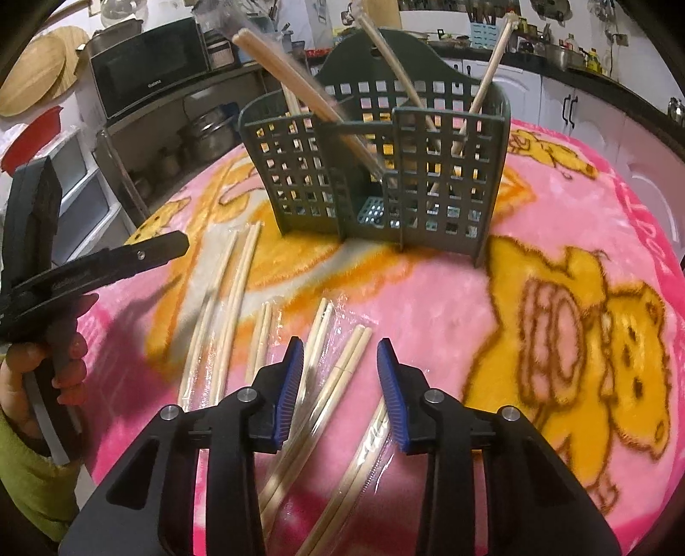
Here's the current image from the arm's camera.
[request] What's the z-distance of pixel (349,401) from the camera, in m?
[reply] I'd say 0.129 m.
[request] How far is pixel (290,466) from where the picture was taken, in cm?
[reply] Close to 10.5 cm.
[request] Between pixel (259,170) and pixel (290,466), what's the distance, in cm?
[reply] Roughly 20.2 cm in a straight line.
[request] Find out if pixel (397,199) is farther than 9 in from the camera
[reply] no
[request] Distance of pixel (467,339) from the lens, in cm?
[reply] About 13.9 cm from the camera.
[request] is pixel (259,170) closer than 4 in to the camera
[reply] no
